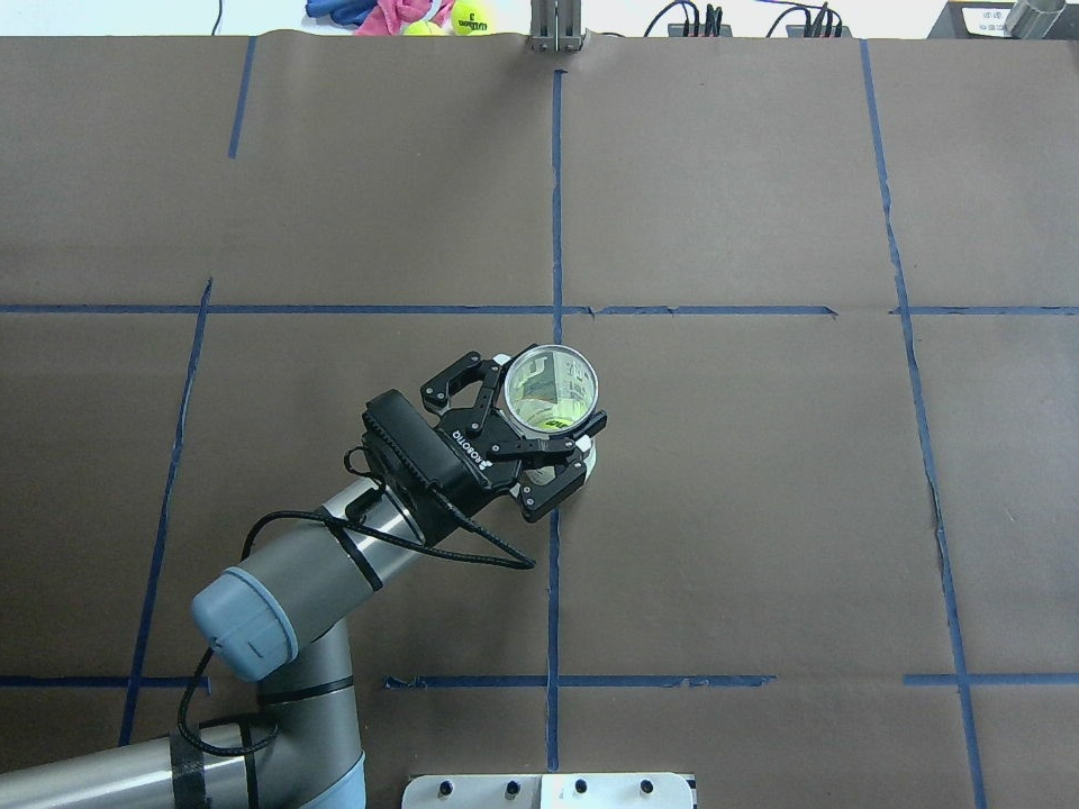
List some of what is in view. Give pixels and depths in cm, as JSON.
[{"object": "steel cup", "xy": [1027, 19], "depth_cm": 107.8}, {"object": "pink and blue cloth pile", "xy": [369, 17], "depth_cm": 115.9}]
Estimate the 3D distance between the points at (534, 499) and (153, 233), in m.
0.638
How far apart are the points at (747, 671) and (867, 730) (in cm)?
12.0
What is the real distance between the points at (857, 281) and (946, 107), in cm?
29.1
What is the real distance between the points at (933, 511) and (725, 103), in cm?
56.0
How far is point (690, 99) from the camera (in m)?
1.011
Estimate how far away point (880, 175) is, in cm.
97.2
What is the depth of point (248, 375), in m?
0.864
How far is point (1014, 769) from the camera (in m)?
0.733
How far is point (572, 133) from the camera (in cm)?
98.2
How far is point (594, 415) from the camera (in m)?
0.639
